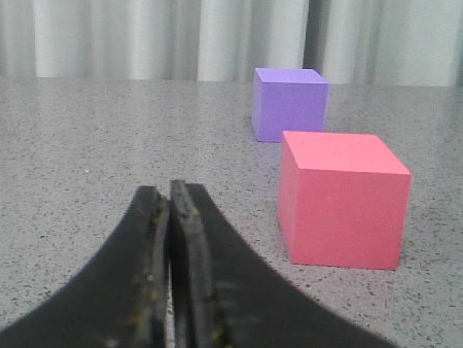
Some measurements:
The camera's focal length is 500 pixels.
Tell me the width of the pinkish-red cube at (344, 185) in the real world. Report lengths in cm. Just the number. 7.8
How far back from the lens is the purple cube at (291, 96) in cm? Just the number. 47.0
